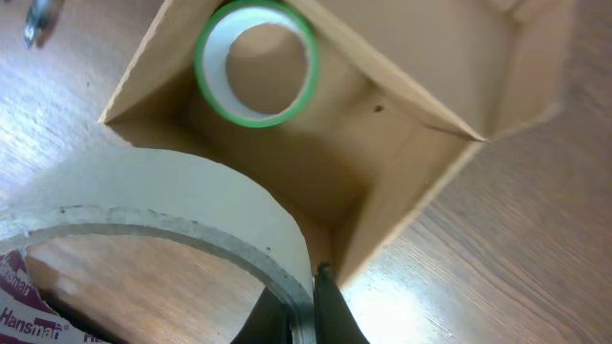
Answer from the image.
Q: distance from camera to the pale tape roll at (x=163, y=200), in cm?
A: approximately 6.4 cm
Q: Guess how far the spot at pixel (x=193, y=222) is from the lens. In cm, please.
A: approximately 6.3 cm
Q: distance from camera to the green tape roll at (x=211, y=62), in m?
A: approximately 0.239 m
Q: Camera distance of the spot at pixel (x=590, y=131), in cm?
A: approximately 26.5 cm
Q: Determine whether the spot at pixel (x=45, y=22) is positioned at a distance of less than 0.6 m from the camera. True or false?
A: true
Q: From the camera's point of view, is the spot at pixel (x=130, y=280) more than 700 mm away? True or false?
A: false
